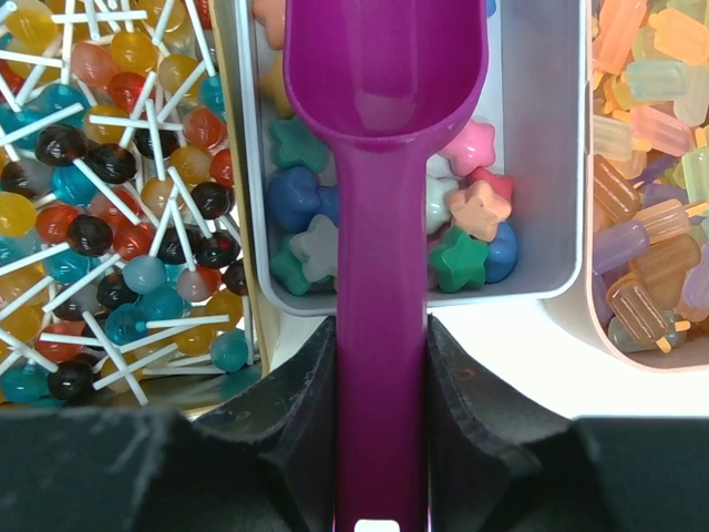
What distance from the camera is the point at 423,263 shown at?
12.1 cm

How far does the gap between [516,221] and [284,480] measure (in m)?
0.146

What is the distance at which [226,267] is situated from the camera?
180 millimetres

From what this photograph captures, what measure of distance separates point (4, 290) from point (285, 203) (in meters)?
0.096

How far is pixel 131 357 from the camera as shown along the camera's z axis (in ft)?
0.560

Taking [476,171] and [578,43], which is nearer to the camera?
[578,43]

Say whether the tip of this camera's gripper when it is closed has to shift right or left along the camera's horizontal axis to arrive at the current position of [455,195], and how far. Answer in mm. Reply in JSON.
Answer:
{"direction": "right", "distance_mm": 30}

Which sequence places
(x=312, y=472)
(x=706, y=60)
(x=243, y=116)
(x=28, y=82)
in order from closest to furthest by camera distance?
1. (x=312, y=472)
2. (x=243, y=116)
3. (x=28, y=82)
4. (x=706, y=60)

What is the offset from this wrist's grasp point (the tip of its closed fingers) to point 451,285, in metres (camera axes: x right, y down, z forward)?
(0.026, -0.012, 0.021)

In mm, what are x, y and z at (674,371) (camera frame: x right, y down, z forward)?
(119, 40, 169)

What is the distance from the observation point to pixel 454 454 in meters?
0.079

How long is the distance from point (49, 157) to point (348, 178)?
0.106 meters

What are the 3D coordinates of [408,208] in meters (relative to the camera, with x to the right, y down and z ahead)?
(0.014, -0.014, 0.119)

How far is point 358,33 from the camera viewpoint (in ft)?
0.491

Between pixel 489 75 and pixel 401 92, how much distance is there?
56 mm

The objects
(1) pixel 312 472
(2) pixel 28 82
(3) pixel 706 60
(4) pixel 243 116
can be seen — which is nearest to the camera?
(1) pixel 312 472

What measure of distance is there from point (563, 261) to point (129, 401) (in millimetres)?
155

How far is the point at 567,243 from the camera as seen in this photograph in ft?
0.496

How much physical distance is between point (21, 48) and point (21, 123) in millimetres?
23

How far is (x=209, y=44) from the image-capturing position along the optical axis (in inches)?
6.57

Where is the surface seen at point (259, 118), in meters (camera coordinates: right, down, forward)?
(-0.032, -0.050, 0.165)

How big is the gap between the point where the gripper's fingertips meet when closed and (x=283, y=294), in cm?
3.4

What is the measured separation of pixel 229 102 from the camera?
0.135m

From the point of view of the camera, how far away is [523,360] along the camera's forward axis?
207mm

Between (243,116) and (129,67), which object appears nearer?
(243,116)

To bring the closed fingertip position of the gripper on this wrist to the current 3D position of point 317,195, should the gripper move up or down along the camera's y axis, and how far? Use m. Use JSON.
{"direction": "up", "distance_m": 0.044}

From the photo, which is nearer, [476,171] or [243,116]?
[243,116]
